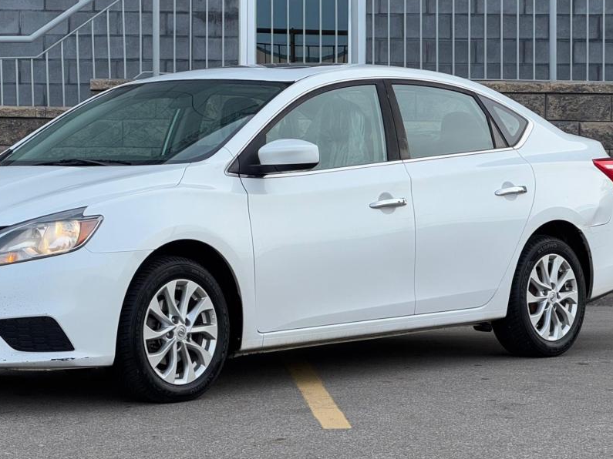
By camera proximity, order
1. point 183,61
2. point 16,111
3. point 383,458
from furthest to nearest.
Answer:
point 183,61 > point 16,111 > point 383,458

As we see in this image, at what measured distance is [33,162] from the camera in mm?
6692

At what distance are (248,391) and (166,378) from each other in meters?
0.63

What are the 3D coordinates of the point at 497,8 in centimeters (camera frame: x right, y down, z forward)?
(176, -204, 1282)

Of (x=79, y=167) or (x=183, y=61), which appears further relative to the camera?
(x=183, y=61)

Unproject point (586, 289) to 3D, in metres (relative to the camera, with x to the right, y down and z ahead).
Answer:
(1.59, 0.34, 7.91)

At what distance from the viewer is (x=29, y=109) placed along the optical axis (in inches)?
416

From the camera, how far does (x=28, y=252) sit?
5573 millimetres

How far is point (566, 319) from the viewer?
7759 millimetres

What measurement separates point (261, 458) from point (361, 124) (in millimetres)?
2475

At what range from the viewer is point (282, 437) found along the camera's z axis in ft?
17.5

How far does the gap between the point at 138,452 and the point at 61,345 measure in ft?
2.55

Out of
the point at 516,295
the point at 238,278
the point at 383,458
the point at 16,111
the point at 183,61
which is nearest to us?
the point at 383,458

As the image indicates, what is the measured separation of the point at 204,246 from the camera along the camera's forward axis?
239 inches

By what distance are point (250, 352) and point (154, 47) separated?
17.9 ft

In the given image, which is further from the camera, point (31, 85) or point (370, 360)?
point (31, 85)

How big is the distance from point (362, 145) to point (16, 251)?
2.03m

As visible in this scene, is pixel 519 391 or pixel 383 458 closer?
pixel 383 458

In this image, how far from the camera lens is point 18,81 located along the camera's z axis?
1175 centimetres

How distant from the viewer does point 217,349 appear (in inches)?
241

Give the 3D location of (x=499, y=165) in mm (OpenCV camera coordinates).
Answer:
(1027, -339, 7426)

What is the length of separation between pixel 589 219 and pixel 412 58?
480 centimetres

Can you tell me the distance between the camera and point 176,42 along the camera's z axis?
42.5ft
